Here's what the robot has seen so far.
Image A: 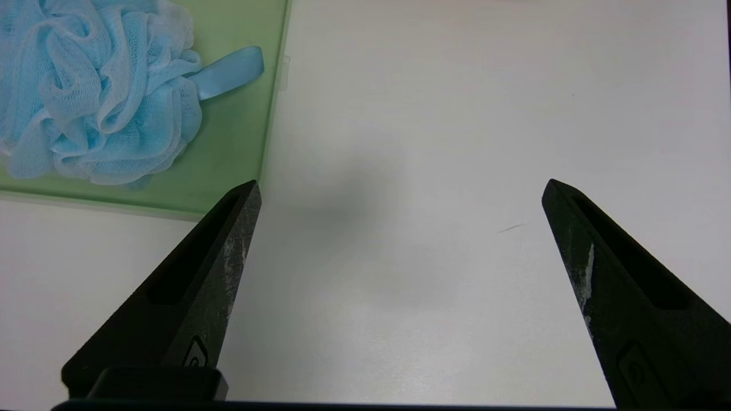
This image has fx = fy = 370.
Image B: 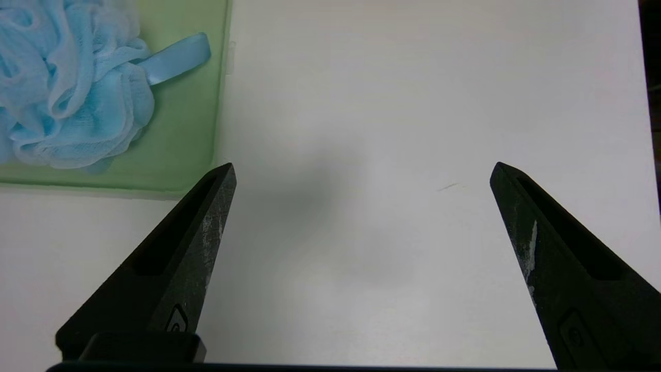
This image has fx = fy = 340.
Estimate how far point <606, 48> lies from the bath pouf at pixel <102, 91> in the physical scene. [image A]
395 millimeters.
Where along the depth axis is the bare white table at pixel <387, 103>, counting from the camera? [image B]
301 millimeters.
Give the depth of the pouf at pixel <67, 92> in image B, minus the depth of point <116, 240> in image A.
-81 millimeters.
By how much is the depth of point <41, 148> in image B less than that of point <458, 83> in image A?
112 millimeters.
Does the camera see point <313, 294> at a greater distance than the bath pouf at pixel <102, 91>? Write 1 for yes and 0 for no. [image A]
1
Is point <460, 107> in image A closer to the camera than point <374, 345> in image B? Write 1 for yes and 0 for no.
0
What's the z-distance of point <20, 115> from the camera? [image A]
187 millimeters.
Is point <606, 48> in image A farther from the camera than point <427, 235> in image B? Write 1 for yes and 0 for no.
1
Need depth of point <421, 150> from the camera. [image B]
297 millimeters.
